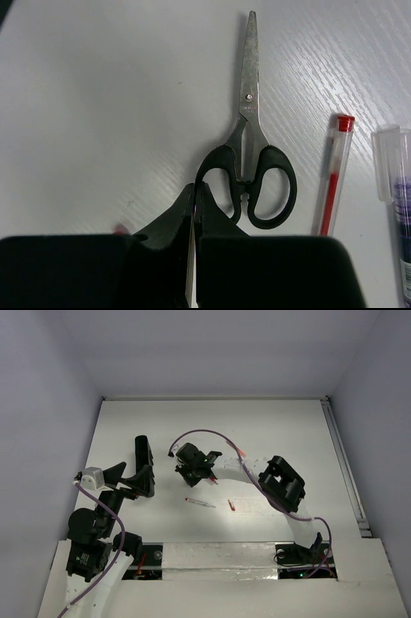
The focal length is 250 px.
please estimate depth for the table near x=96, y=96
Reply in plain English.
Somewhere near 14.5cm.
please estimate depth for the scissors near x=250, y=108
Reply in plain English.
Somewhere near 13.4cm.
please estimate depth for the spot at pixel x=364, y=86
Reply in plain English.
Somewhere near 13.2cm.
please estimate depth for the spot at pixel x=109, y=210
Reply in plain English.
Somewhere near 16.7cm.
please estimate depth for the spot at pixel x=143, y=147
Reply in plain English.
Somewhere near 15.2cm.
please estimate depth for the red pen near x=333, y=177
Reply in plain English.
Somewhere near 14.6cm.
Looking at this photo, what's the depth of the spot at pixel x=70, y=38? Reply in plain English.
Roughly 13.6cm.
